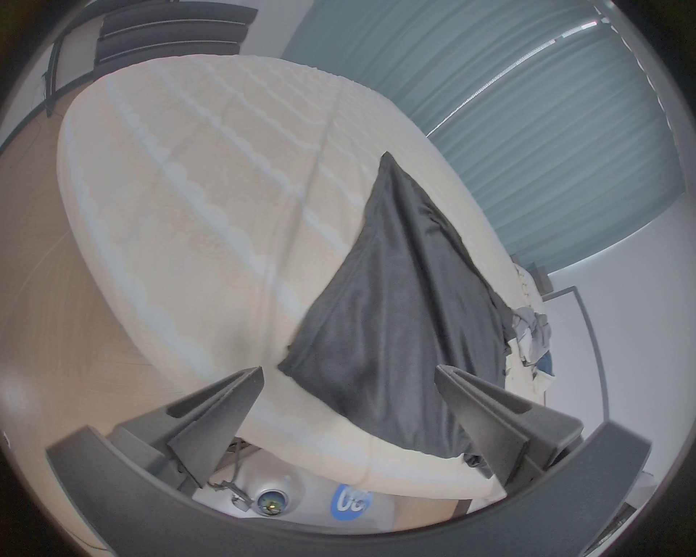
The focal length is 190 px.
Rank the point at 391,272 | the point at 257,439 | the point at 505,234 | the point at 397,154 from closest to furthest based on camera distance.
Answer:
the point at 257,439 < the point at 391,272 < the point at 397,154 < the point at 505,234

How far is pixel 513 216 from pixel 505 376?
60.89 inches

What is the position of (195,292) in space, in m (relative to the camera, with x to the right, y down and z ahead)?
(-0.096, 0.009, 0.098)

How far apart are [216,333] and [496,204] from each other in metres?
1.86

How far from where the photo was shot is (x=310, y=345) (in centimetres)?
12.5

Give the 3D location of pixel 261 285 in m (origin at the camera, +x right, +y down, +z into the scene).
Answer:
(-0.060, 0.005, 0.123)

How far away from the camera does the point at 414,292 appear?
216mm

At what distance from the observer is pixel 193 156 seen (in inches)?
4.64

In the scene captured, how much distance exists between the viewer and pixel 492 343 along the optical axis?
328 millimetres

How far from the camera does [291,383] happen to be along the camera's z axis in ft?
0.37

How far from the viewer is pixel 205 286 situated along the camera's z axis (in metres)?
0.10

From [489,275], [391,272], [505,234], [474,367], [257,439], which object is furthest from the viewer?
[505,234]

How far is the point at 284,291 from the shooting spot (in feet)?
0.43

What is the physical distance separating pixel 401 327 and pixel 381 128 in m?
0.53

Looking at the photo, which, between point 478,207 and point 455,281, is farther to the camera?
point 478,207

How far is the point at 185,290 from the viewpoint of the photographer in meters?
0.10

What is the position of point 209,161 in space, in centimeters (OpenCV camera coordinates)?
(-12.3, -10.4, 12.7)

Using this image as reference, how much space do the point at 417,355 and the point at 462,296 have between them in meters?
0.18

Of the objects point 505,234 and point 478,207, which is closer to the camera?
point 478,207

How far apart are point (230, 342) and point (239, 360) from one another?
1.3 centimetres

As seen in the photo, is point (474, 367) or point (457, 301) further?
point (457, 301)

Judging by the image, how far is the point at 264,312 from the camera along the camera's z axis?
119 millimetres
